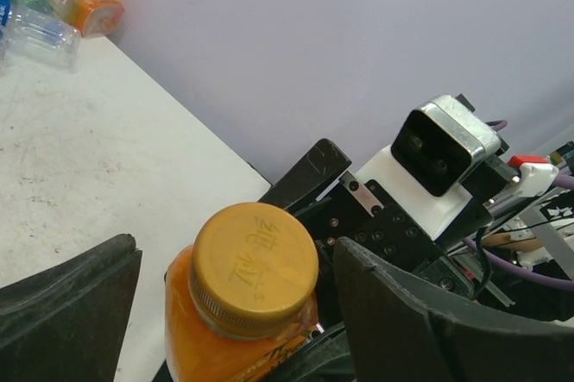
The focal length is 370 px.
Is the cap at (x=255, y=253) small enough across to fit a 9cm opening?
yes

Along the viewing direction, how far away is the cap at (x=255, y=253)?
The estimated depth of the cap at (x=255, y=253) from the camera is 11.1cm.

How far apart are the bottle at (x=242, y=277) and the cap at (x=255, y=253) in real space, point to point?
A string stretched from the bottle at (x=242, y=277) to the cap at (x=255, y=253) would measure 0.8cm.

